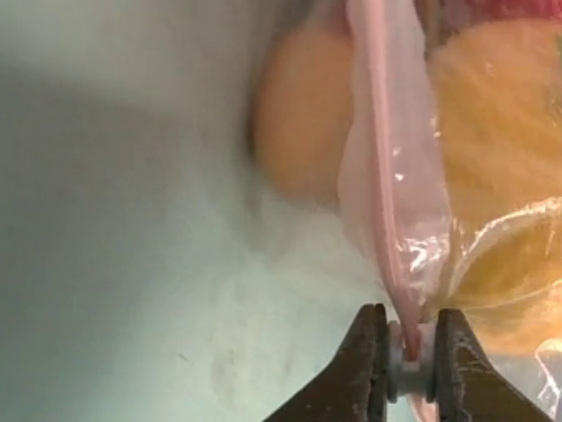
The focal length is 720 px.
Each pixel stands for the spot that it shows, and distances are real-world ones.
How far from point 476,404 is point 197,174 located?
0.081 metres

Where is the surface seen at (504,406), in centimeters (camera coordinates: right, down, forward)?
(2.9, 2.5, 8.9)

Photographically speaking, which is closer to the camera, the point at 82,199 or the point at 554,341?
the point at 82,199

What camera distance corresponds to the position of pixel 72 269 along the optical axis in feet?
0.400

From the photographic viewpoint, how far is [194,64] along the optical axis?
0.147 metres

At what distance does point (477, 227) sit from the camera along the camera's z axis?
0.137 meters

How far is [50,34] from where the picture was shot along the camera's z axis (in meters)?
0.112

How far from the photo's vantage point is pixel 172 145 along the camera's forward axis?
0.471 feet

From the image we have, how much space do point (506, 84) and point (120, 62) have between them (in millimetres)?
74

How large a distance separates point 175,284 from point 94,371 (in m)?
0.026

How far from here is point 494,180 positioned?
13.9 cm

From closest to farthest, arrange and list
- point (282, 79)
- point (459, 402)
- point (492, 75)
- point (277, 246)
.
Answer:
point (459, 402) → point (492, 75) → point (282, 79) → point (277, 246)

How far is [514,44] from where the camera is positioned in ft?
0.478

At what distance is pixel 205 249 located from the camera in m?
0.160

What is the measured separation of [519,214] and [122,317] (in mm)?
78

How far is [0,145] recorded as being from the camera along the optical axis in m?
0.106

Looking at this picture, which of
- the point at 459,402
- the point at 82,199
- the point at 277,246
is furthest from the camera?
the point at 277,246

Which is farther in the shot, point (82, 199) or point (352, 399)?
point (82, 199)

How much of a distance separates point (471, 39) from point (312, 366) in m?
0.123

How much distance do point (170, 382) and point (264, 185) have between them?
0.176ft

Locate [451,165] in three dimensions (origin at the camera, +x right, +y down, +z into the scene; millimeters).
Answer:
(33, -9, 137)

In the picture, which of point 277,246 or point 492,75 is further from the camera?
point 277,246

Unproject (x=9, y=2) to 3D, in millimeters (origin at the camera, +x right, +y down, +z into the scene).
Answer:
(-35, -27, 105)
